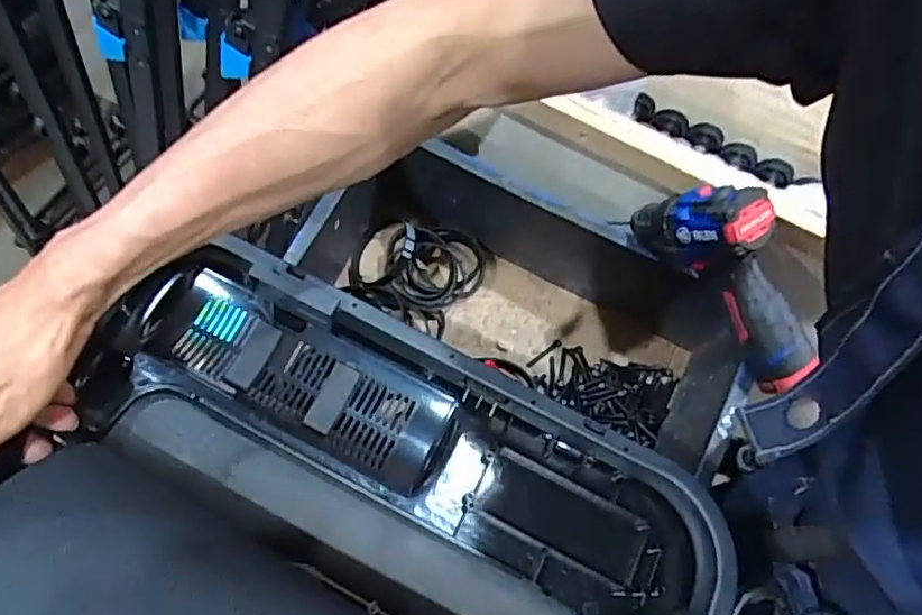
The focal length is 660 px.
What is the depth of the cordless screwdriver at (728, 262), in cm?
64.7
